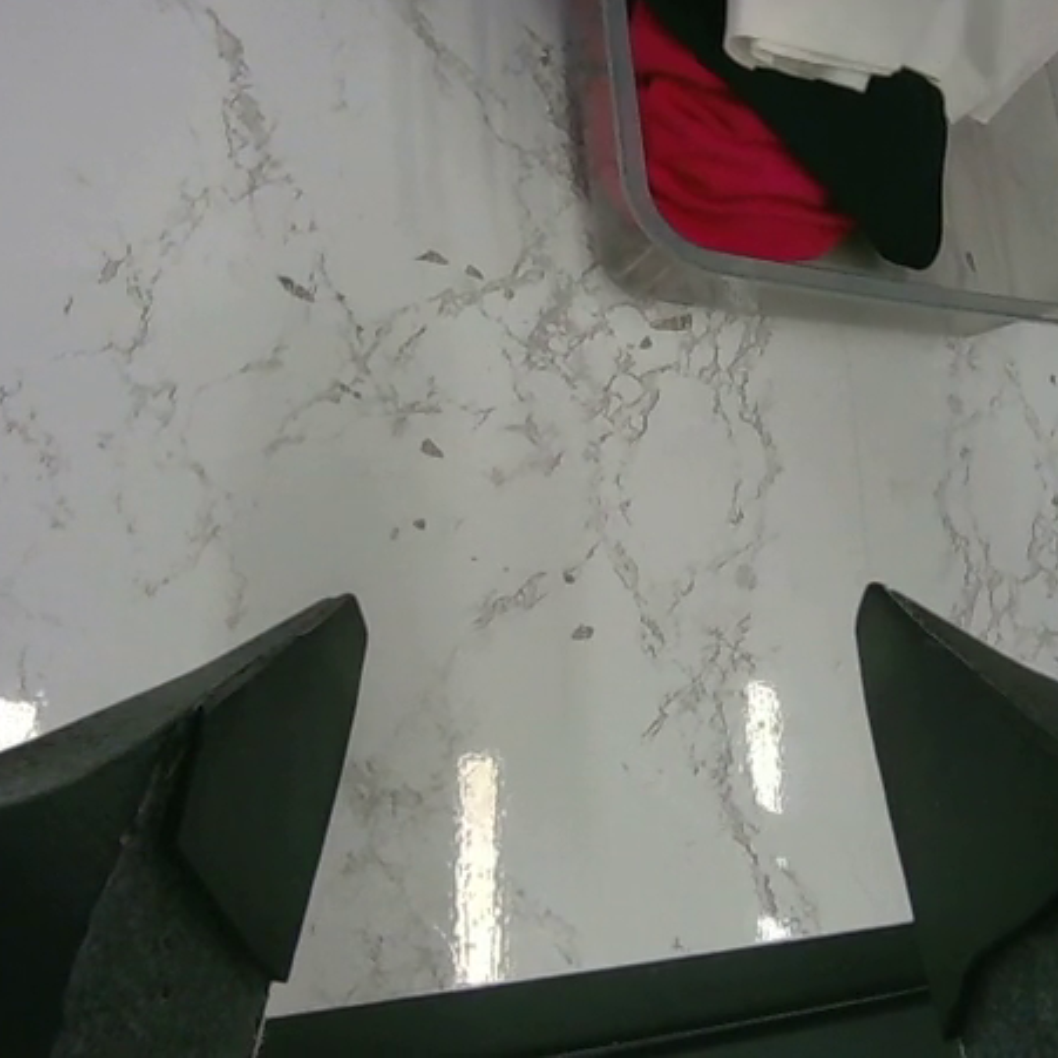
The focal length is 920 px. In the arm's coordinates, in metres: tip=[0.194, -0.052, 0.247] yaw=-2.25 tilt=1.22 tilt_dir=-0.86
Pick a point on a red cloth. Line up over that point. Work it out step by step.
Red cloth: at (730, 191)
Where the gripper would land: (344, 710)
Offset right in the picture ≈ 0.159 m
Offset up in the picture ≈ 0.253 m
Picture right, in the arm's axes = (cos(yaw), sin(yaw)) = (cos(-2.25), sin(-2.25)) = (-0.628, -0.778)
Picture up, in the arm's axes = (-sin(yaw), cos(yaw)) = (0.778, -0.628)
Move = offset right × picture right + offset up × picture up = 0.159 × (-0.628, -0.778) + 0.253 × (0.778, -0.628) = (0.097, -0.283) m
New position = tip + move = (0.194, -0.052) + (0.097, -0.283) = (0.291, -0.335) m
Length of the move = √(0.097² + (-0.283)²) = 0.299 m
Lined up already (within 0.02 m)? 0.299 ≥ 0.02, so no
